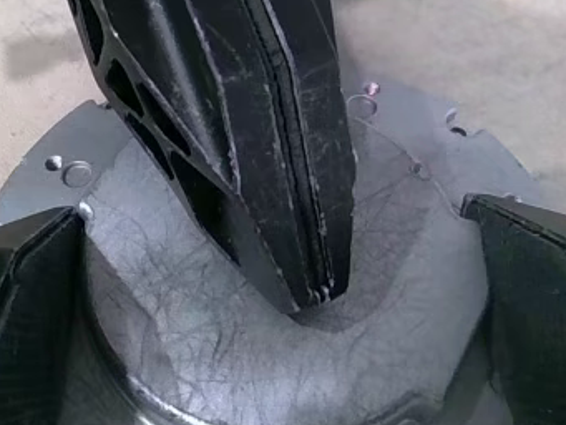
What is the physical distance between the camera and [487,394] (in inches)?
3.67

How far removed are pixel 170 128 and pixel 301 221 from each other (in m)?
0.022

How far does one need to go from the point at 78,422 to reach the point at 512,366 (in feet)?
0.191

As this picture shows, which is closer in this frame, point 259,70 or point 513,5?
point 259,70

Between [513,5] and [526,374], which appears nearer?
[526,374]

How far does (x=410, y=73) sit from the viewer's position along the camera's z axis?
0.541 ft

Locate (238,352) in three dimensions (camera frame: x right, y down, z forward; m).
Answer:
(-0.006, 0.019, 0.090)

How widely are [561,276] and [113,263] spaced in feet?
0.194

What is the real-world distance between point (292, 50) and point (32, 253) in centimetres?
4.2

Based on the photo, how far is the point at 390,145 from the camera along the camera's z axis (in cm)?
10.8

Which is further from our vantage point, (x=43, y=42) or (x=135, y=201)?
(x=43, y=42)

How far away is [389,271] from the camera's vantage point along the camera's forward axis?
0.319 ft

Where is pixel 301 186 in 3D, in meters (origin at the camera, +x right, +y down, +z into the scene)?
(0.002, -0.004, 0.090)

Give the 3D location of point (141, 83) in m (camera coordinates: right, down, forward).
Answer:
(-0.018, -0.017, 0.084)

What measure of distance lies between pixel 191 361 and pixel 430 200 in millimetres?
45

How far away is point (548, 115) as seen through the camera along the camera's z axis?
0.530 feet

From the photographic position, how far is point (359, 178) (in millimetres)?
106

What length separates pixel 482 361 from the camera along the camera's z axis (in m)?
0.095

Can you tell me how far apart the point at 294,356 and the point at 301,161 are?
0.086ft

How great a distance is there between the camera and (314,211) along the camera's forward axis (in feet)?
0.296

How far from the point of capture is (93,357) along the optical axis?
91mm
